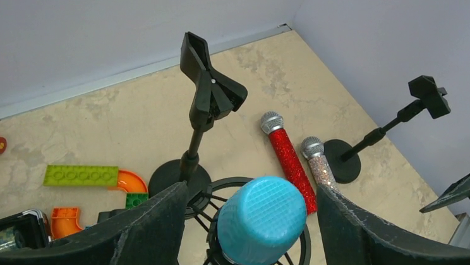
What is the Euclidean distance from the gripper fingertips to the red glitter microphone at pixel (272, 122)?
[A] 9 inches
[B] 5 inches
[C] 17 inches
C
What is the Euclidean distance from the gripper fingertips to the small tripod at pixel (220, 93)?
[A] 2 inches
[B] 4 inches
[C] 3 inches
B
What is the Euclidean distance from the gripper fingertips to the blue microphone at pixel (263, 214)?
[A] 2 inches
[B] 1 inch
B
